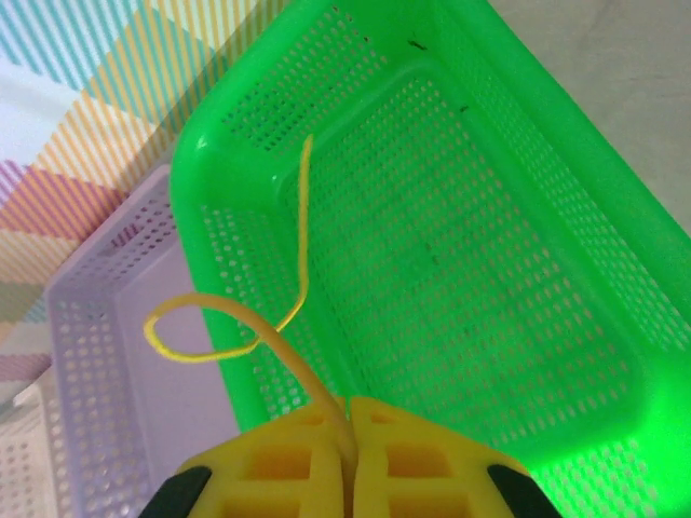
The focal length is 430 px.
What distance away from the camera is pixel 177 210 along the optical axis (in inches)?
13.69

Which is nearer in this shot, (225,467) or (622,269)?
(225,467)

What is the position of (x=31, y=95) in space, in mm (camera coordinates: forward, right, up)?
(309, -227, 121)

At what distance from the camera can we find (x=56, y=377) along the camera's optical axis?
1.478 ft

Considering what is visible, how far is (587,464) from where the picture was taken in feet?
0.764

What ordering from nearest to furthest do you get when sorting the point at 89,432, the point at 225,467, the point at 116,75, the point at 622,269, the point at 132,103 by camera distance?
the point at 225,467 < the point at 622,269 < the point at 116,75 < the point at 132,103 < the point at 89,432

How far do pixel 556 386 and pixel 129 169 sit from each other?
40.4 centimetres

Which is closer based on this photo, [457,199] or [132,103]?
[457,199]

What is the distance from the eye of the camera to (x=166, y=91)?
13.91 inches

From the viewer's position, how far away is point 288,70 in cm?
32.8

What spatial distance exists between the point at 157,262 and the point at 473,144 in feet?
1.257

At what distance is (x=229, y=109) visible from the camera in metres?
0.340

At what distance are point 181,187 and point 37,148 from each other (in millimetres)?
122

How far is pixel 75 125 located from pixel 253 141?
143mm

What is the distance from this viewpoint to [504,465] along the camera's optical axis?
6.3 cm

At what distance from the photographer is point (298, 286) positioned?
375 millimetres

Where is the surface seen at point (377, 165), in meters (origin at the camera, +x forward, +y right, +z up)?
(0.358, 0.031, 0.080)
